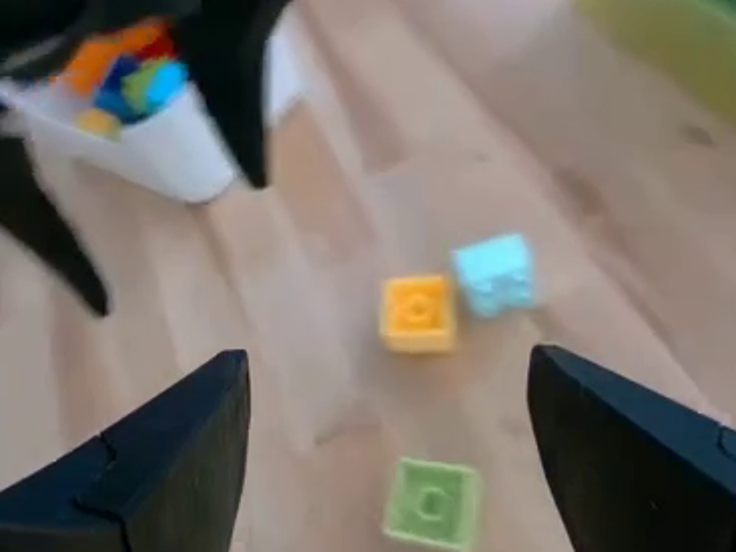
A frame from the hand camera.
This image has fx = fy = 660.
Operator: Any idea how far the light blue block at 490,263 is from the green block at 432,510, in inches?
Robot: Looks like 4.4 inches.
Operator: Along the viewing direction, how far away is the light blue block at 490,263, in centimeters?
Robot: Looks like 30.4 centimeters.
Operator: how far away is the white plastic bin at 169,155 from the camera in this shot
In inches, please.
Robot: Approximately 15.1 inches.
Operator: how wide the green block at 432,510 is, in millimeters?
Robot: I'd estimate 35 millimeters.
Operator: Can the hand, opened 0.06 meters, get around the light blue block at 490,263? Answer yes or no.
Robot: yes
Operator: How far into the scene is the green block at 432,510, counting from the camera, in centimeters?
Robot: The depth is 26.6 centimeters.
